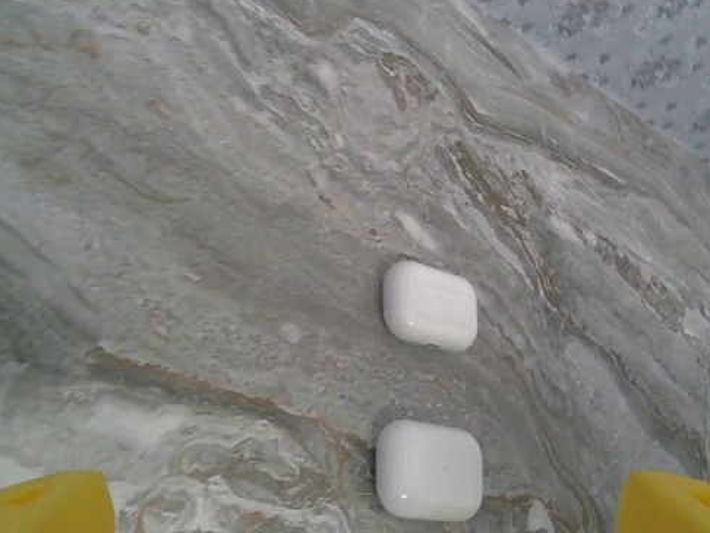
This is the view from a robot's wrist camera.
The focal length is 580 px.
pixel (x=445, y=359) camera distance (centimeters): 32.3
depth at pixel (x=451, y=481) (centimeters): 26.9
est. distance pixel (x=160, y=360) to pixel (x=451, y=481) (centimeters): 14.5
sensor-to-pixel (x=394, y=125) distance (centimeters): 37.3
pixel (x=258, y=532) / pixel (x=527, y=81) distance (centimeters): 42.5
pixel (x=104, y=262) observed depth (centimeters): 23.3
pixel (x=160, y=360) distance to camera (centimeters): 23.1
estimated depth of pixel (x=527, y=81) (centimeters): 50.0
